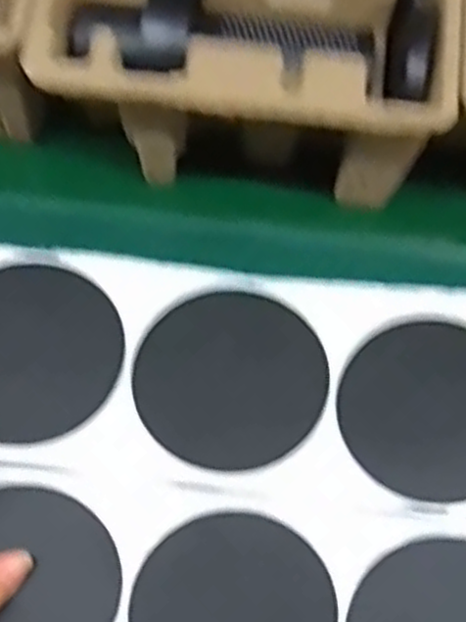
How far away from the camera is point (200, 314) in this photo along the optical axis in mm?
389

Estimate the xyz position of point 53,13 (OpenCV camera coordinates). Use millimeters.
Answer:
(-96, -155, 432)

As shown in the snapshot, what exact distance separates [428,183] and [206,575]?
30.3 centimetres

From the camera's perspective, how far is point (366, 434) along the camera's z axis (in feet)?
1.217

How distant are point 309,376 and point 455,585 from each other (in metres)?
0.120

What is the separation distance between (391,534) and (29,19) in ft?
1.062

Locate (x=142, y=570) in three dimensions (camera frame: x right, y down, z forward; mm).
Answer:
(-42, 121, 346)

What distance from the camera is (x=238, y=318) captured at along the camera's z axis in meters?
0.390

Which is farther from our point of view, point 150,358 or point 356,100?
point 356,100

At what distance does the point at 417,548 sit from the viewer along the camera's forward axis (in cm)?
35.4

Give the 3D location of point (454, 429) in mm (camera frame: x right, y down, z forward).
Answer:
(108, 58, 374)

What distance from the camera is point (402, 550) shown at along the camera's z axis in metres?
0.354

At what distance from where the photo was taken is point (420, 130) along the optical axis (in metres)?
0.426

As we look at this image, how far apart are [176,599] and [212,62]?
10.82 inches

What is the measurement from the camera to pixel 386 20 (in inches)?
18.65

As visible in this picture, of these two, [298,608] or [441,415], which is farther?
[441,415]

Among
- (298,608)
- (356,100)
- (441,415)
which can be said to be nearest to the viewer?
(298,608)

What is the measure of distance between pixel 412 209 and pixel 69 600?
12.93 inches

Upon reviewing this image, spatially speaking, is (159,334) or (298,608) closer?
(298,608)

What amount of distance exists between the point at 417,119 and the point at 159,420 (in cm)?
20.8

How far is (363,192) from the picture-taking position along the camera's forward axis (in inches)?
19.78

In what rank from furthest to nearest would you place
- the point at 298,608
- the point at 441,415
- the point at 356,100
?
the point at 356,100, the point at 441,415, the point at 298,608

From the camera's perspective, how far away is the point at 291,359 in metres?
0.380
